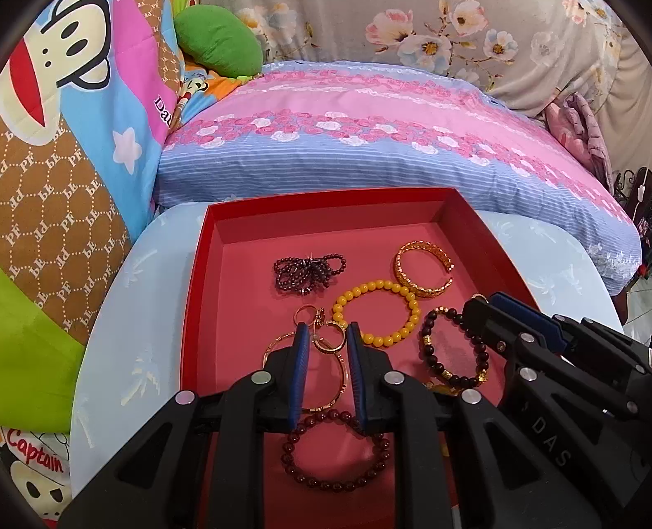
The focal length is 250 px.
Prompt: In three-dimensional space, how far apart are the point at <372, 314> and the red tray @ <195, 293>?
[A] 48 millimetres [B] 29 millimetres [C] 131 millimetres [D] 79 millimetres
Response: [C]

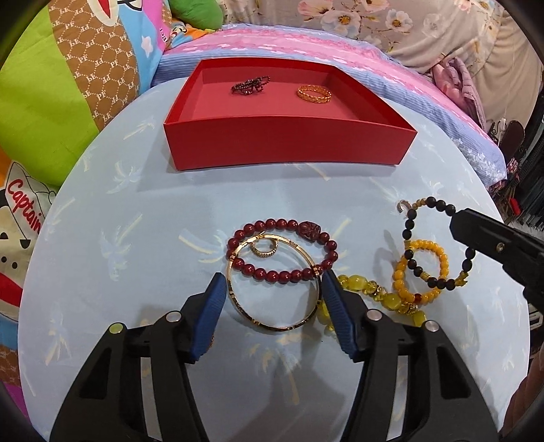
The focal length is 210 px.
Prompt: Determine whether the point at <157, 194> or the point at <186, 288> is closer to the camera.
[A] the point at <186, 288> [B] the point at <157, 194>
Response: [A]

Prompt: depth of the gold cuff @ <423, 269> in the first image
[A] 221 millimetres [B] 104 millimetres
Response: [A]

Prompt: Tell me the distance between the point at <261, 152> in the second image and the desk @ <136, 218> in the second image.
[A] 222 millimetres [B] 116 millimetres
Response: [B]

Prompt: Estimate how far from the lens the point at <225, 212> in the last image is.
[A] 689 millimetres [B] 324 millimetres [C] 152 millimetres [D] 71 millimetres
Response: [C]

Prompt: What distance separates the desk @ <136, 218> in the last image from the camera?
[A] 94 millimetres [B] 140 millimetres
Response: [B]

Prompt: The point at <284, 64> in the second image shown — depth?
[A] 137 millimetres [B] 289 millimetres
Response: [B]

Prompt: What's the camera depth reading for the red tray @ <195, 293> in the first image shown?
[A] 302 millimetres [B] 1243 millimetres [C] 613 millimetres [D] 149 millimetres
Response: [D]

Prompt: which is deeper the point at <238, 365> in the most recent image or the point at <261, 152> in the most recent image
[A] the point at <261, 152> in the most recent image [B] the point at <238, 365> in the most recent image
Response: [A]

